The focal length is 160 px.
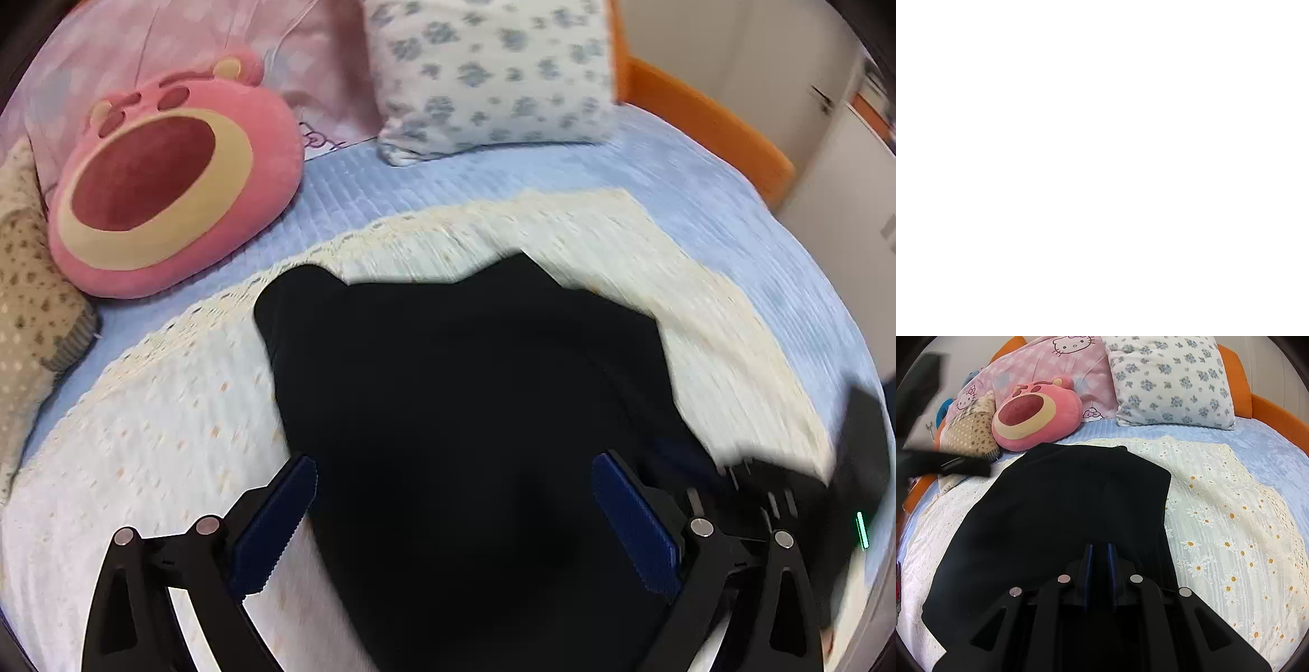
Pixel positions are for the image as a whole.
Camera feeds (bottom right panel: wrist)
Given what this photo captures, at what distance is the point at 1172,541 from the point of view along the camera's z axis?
134 mm

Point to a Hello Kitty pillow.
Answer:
(1051,364)

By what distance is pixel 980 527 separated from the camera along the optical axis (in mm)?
138

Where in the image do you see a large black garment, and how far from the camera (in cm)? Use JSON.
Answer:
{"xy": [1061, 511], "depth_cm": 14.2}

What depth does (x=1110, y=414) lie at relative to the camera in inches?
20.36

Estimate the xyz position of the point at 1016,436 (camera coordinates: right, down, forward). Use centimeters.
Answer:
(-25.9, -21.4, 39.0)

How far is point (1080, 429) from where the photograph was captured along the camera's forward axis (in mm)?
467

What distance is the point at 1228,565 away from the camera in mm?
100

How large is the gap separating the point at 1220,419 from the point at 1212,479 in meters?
0.323

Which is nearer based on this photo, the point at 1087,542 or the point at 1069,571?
the point at 1069,571

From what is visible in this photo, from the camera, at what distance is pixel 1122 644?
0.069 meters

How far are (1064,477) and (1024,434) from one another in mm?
335

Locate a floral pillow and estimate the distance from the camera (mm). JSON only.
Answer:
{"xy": [1172, 382], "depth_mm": 291}

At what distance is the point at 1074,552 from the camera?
0.383 ft

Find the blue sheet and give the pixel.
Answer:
(1257, 439)

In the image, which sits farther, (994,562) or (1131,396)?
(1131,396)

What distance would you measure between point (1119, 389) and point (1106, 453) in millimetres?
338

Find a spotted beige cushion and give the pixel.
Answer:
[970,431]

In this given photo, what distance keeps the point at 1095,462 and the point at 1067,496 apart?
54mm

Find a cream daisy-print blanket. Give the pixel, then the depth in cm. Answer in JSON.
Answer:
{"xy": [1231, 522], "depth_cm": 12.3}

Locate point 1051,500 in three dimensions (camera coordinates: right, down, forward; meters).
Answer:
(-0.051, -0.008, 0.152)

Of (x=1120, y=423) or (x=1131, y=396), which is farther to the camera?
(x=1120, y=423)

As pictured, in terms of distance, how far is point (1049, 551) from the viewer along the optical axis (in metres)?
0.120
